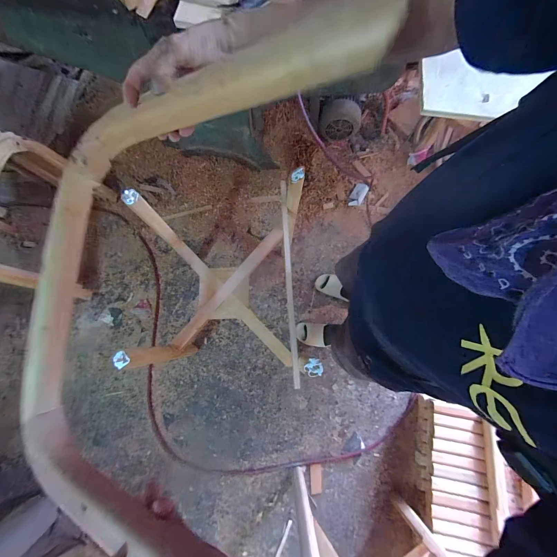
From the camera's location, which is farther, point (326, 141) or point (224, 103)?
point (326, 141)

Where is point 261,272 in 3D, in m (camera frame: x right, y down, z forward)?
(-0.090, -0.031, 1.356)

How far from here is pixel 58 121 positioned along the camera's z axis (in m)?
1.529

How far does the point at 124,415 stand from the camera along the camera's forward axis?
3.892ft

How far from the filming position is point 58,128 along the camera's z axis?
1537mm

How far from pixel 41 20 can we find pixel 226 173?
785 millimetres

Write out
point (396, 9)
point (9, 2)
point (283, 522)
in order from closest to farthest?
point (396, 9)
point (9, 2)
point (283, 522)

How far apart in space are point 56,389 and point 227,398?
2.893 ft

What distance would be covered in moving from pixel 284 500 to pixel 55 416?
1051 millimetres

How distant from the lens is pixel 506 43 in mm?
221

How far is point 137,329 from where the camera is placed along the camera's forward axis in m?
1.282

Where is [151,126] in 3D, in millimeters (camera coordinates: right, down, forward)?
(-179, -213, 369)

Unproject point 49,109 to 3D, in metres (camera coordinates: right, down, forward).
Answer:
(-1.286, -0.952, 1.475)

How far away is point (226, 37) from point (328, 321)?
112.1 cm

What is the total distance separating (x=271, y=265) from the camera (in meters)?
1.338

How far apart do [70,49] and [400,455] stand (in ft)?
6.822

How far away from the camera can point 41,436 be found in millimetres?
422

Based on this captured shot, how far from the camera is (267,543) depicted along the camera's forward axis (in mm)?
1080

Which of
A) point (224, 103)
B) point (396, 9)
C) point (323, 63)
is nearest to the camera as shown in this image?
point (396, 9)

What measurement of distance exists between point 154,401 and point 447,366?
4.285ft

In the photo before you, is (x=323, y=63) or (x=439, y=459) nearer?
(x=323, y=63)

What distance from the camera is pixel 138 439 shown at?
116.6 centimetres

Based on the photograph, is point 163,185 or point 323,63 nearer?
point 323,63
